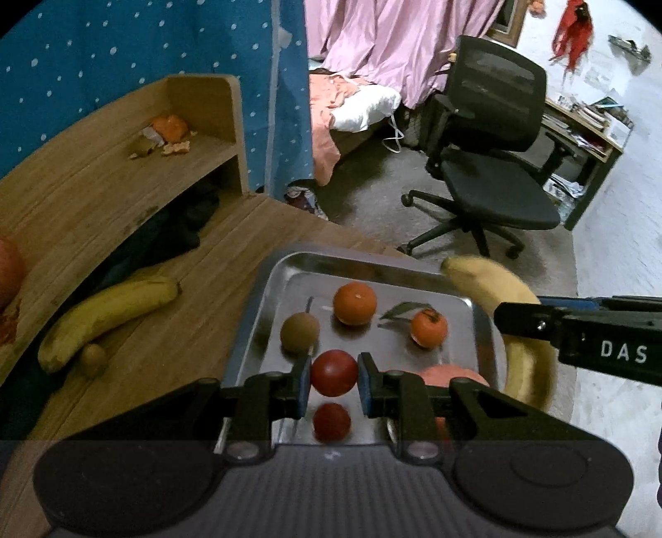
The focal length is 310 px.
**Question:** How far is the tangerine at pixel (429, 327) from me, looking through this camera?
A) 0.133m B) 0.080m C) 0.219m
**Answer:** C

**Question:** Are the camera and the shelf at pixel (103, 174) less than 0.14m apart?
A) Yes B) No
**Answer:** B

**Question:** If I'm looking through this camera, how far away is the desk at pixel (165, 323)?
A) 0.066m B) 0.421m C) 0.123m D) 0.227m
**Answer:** D

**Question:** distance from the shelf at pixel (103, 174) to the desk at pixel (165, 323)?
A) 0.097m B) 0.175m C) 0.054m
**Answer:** B

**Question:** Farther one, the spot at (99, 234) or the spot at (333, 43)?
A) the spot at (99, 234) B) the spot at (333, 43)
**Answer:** B

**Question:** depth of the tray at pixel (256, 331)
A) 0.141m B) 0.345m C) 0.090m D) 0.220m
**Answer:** D

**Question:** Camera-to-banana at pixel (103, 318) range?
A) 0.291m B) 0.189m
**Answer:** B

